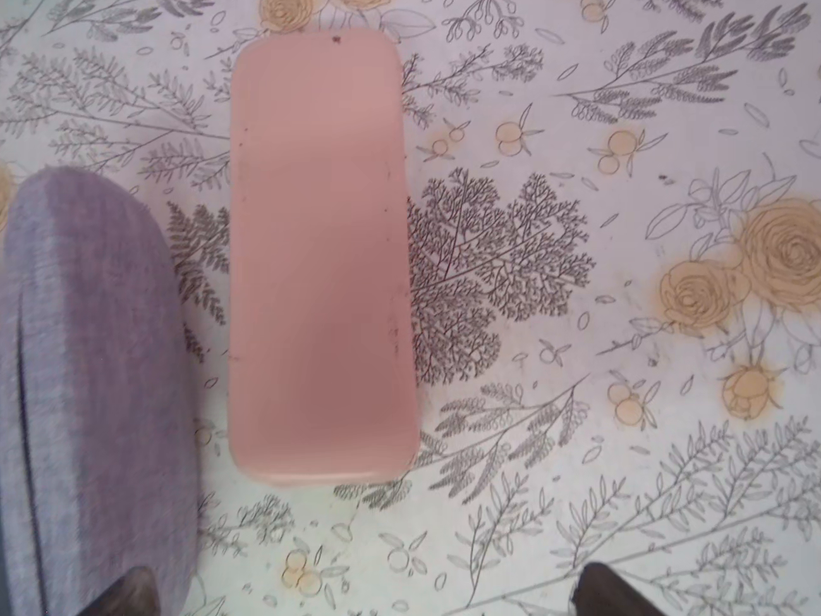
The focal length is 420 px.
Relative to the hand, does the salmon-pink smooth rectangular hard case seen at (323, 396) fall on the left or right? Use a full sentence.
The lateral correction needed for the salmon-pink smooth rectangular hard case seen at (323, 396) is to the left.
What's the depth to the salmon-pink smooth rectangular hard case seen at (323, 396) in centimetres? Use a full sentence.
The depth at the salmon-pink smooth rectangular hard case seen at (323, 396) is 15.1 cm.
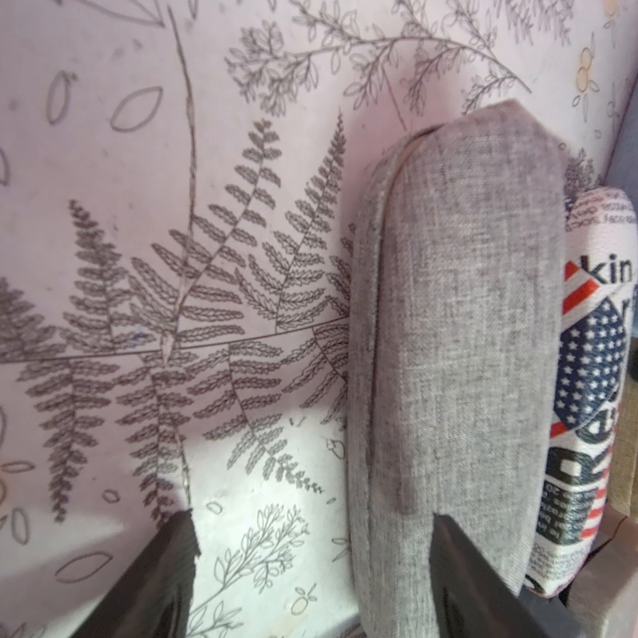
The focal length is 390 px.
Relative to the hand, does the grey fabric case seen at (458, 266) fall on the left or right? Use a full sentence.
The lateral correction needed for the grey fabric case seen at (458, 266) is to the right.
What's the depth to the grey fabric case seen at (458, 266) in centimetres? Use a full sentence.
The depth at the grey fabric case seen at (458, 266) is 9.4 cm.
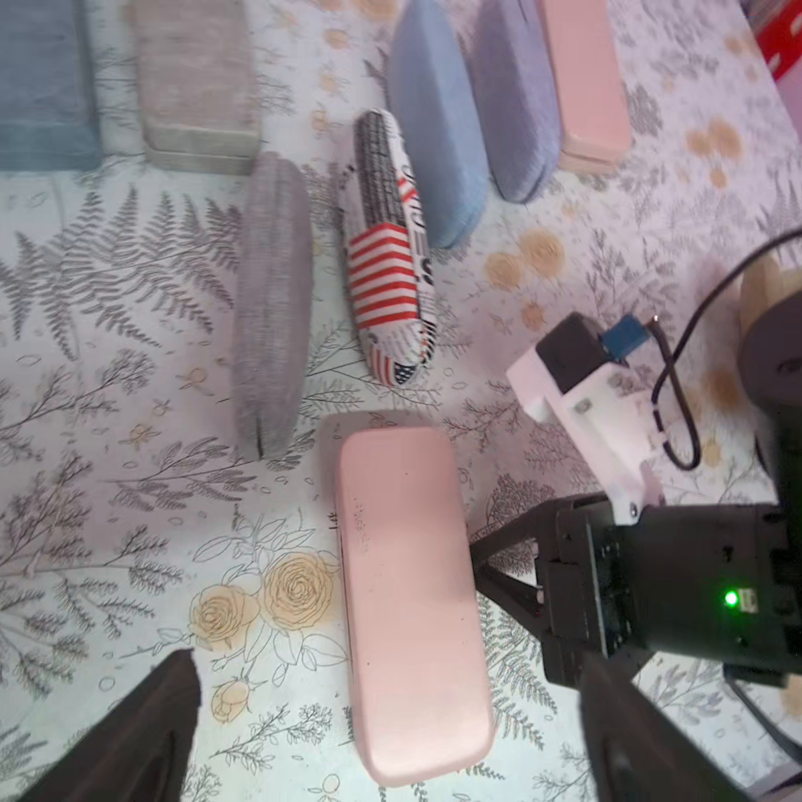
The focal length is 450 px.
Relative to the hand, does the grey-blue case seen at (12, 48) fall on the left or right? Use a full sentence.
The lateral correction needed for the grey-blue case seen at (12, 48) is to the left.
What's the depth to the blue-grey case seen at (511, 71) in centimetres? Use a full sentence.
The depth at the blue-grey case seen at (511, 71) is 30.8 cm.
